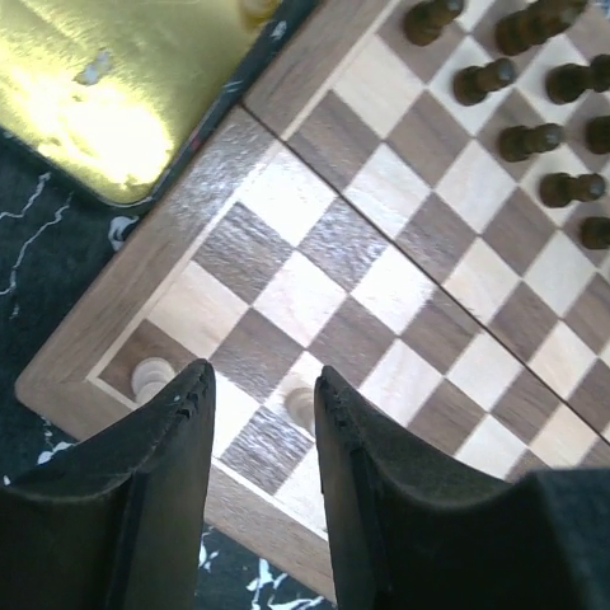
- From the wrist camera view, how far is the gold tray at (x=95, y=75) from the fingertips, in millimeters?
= 147
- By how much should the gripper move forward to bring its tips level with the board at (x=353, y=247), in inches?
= 3.4
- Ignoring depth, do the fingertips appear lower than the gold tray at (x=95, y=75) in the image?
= yes
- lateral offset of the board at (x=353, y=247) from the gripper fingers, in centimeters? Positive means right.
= +3.7
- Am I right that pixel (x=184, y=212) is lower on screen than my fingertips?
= no
